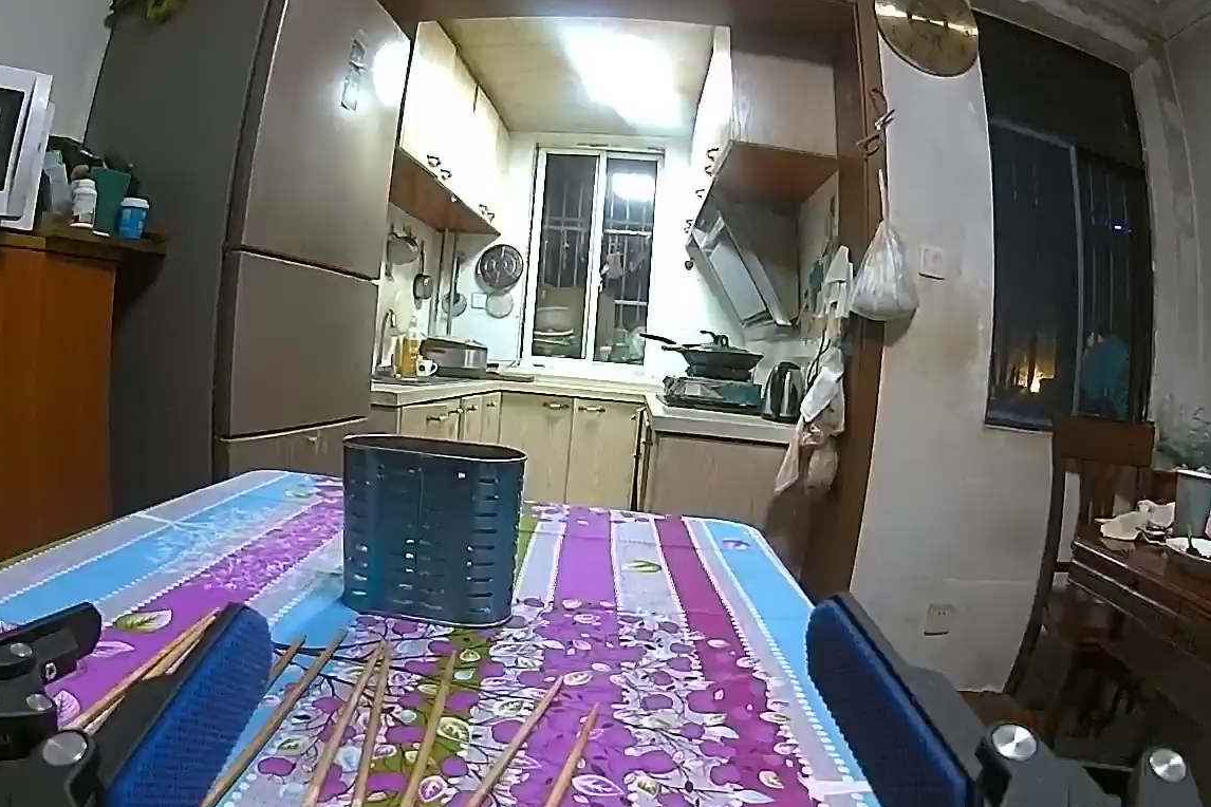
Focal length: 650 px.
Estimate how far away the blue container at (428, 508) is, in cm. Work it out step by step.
Real span ≈ 14.4 cm
Edge pixels: (344, 523), (517, 537)
Span in the image = √((517 - 344)² + (537 - 523)²) = 174 px
Depth = focal length · real span / span in the image = 650 · 14.4 / 174 = 53.8 cm
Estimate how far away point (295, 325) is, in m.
1.28
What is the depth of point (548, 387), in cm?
348.1
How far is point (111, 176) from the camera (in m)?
0.96
